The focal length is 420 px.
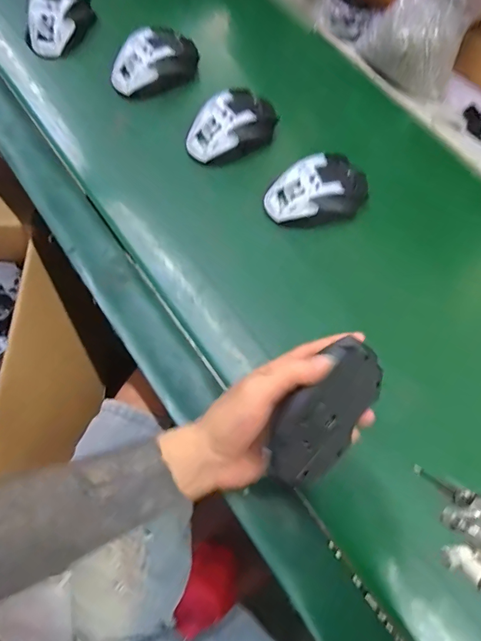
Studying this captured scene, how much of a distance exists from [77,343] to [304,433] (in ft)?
1.38

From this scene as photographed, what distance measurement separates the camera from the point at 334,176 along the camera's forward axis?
45.2cm

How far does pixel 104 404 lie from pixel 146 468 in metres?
0.19

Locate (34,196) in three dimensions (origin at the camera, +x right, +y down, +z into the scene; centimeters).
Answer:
(-21.8, -13.2, 44.7)

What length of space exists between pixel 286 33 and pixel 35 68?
38.6cm

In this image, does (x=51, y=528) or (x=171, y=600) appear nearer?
(x=51, y=528)

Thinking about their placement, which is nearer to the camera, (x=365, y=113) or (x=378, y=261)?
(x=365, y=113)

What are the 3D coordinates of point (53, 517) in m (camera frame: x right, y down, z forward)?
(-0.133, 0.141, 0.300)

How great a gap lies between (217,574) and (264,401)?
2.662 ft

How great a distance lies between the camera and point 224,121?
0.48 metres

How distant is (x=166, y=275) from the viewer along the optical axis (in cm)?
43.1

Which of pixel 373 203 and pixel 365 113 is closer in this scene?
pixel 365 113

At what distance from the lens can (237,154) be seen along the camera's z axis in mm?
498

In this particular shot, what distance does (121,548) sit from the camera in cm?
41.2

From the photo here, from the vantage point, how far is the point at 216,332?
1.369 ft

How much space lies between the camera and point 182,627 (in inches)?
23.20

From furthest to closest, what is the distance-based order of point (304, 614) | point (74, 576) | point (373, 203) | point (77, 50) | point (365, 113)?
1. point (373, 203)
2. point (365, 113)
3. point (77, 50)
4. point (74, 576)
5. point (304, 614)

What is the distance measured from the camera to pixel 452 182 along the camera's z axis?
701 mm

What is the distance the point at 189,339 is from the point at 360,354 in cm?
17.7

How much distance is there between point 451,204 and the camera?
2.374ft

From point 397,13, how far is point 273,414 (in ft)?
1.65

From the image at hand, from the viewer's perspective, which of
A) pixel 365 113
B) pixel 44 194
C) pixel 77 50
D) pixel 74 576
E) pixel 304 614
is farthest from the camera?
pixel 365 113

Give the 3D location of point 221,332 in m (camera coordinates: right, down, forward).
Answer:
(-0.019, 0.012, 0.418)
